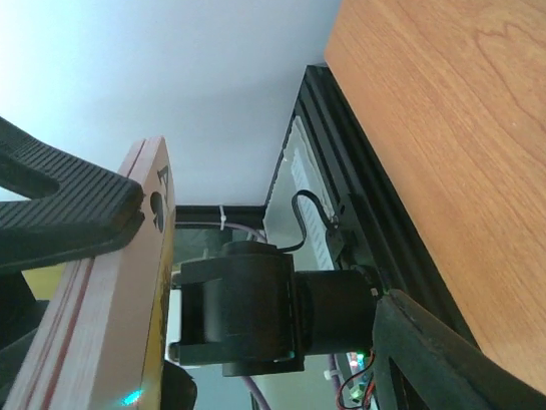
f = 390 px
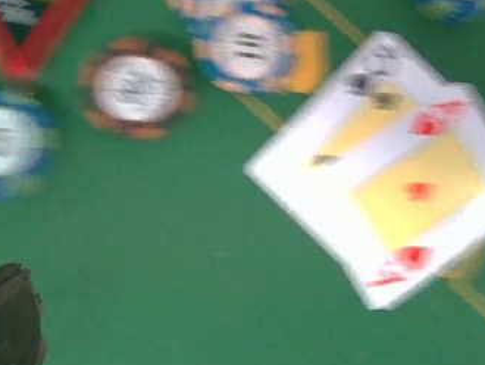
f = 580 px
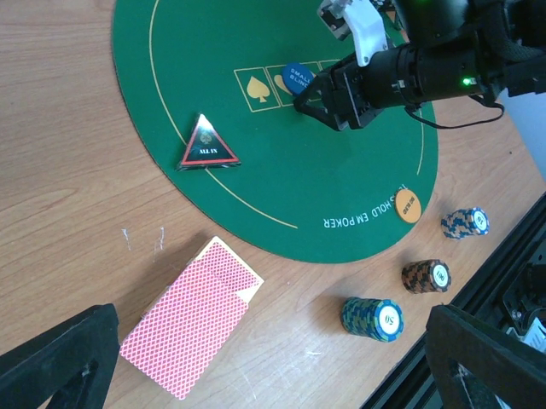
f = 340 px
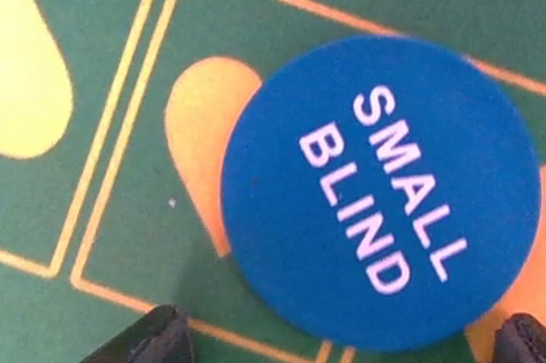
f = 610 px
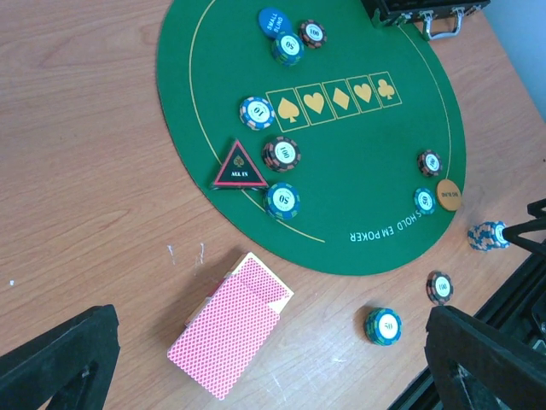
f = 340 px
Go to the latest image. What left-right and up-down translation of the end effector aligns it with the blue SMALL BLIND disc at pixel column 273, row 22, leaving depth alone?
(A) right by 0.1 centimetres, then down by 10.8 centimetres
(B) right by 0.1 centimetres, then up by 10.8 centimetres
B

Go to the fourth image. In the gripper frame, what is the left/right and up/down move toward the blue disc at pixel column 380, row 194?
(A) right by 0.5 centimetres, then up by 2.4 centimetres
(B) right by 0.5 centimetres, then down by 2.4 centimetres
A

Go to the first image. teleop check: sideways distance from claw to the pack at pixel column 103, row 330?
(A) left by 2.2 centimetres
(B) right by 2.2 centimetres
A

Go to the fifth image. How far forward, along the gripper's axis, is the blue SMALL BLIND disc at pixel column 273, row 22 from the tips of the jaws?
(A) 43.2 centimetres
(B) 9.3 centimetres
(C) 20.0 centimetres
A

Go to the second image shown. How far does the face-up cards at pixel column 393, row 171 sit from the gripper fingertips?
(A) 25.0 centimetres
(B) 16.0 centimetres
B

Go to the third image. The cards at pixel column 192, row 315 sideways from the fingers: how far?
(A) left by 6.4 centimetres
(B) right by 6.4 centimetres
A

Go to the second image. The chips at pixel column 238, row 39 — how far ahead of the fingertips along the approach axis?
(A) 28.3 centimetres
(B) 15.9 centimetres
B

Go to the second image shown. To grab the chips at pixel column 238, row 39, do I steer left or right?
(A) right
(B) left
B

